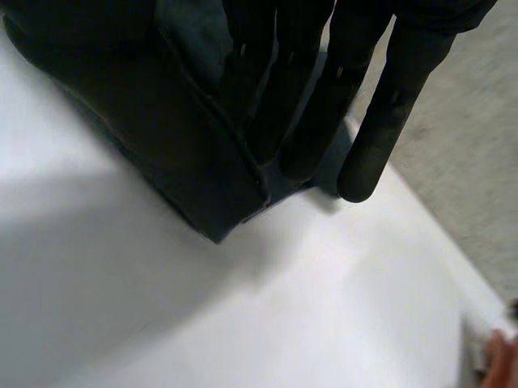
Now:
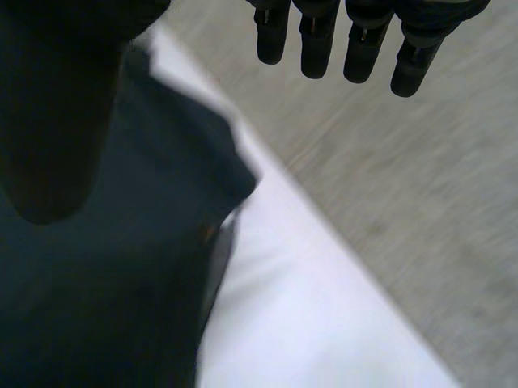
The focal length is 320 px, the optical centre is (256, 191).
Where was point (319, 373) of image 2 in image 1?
[379, 239]
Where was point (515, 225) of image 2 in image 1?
out of view
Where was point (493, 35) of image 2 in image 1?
out of view
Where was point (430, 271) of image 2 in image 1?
[475, 175]
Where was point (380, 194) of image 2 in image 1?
[426, 94]
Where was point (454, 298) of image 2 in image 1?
[498, 202]
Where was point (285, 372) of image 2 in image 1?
[349, 228]
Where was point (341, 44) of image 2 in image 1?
out of view
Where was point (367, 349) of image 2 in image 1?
[416, 236]
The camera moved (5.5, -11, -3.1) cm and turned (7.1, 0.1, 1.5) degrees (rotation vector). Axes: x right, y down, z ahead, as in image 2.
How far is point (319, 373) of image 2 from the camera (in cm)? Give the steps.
Match in image 1: (379, 239)
Lens distortion: small
With the camera's turn undone = (379, 239) rotated by (-7.1, -0.1, -1.5) degrees = (383, 277)
Disparity in y = 277 − 373 = -96 px
Pixels from centre = 277 − 191 = 86 px
Depth = (focal length × move down − pixels from centre × move ahead) ÷ disparity = (320 × (-11) − 86 × (-3.1)) ÷ (-96) = (-3520 − (-266.6)) ÷ (-96) = -3253.4 ÷ (-96) = 33.9 cm
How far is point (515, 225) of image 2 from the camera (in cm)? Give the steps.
Match in image 1: out of view, so can't triangulate
Estimated depth ≈ 47.7 cm
